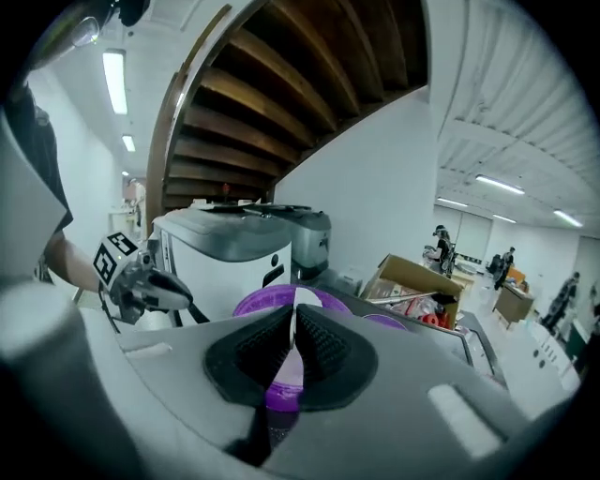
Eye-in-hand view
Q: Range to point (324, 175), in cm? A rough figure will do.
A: That's 139 cm.
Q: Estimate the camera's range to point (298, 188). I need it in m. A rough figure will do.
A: That's 1.57 m.
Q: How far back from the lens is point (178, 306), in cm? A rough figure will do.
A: Around 18 cm.
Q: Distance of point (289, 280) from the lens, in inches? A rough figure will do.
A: 29 in.
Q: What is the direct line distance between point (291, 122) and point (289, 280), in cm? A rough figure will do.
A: About 123 cm, straight-line.
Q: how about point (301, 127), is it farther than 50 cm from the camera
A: yes
